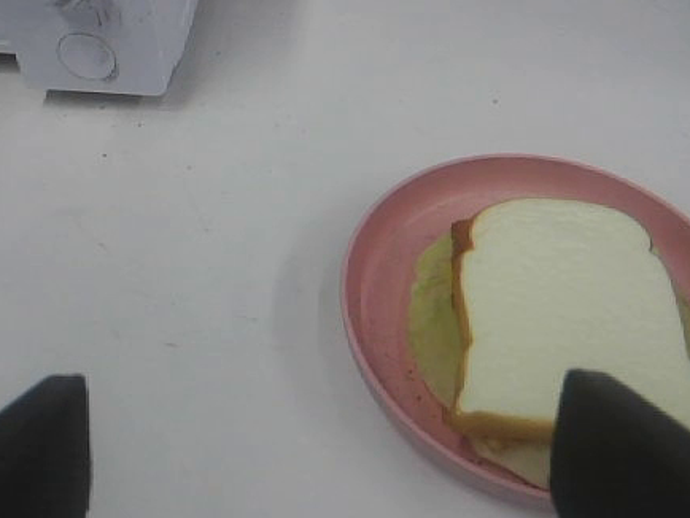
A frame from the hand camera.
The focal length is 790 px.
how far ahead of the gripper tips is the sandwich at x=562, y=326 along its axis
a. 22.4 centimetres b. 34.4 centimetres c. 52.7 centimetres d. 14.6 centimetres
a. 22.4 centimetres
For alignment with the sandwich at x=562, y=326, is a left correction of the hand required?
a. Yes b. No
b. No
